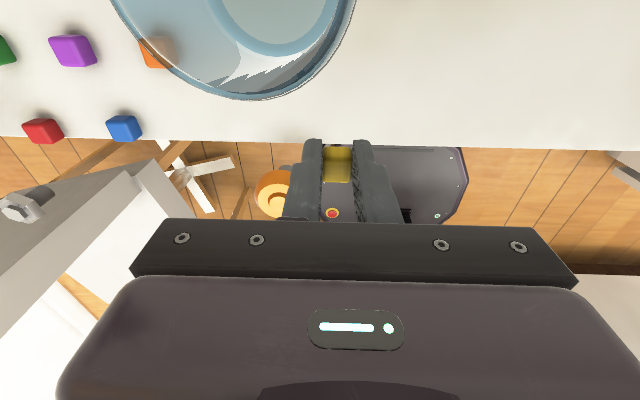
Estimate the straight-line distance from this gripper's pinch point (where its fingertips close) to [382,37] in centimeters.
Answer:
9.0

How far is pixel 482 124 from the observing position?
0.700ft

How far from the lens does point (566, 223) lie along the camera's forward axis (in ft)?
4.220

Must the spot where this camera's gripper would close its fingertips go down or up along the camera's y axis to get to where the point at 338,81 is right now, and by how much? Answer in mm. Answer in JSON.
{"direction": "up", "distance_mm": 60}

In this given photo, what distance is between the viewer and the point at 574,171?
1.108 m

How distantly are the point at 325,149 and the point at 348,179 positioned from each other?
2.2 cm

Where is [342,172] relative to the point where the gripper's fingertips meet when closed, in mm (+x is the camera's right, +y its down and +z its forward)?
(3, 12, -7)

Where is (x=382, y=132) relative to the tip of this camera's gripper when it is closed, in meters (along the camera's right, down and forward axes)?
(0.042, -0.028, 0.059)

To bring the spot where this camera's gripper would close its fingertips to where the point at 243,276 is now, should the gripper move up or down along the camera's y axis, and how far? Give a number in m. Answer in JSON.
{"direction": "down", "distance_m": 0.047}

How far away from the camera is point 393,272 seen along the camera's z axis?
6.5 centimetres

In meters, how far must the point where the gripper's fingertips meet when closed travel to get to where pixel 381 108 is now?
0.075

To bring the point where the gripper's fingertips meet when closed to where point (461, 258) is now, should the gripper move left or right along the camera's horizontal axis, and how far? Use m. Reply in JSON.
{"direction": "right", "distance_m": 0.026}

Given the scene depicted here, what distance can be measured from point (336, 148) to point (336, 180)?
19mm

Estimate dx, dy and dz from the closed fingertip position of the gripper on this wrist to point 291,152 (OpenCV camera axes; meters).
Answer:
(-0.128, -0.169, 0.935)

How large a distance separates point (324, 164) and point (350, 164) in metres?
0.015

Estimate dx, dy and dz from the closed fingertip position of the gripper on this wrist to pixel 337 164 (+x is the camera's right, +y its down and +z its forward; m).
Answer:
(0.000, 0.008, -0.010)

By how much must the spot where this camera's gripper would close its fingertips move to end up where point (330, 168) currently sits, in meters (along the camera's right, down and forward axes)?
(-0.004, 0.010, -0.008)

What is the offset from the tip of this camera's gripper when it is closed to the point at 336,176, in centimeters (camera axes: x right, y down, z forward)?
(-0.1, 1.4, -0.5)

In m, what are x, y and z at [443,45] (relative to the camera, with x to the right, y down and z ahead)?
(0.084, -0.105, 0.180)

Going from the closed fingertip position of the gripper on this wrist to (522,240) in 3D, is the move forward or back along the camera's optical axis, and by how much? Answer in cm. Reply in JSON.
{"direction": "back", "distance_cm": 8.7}
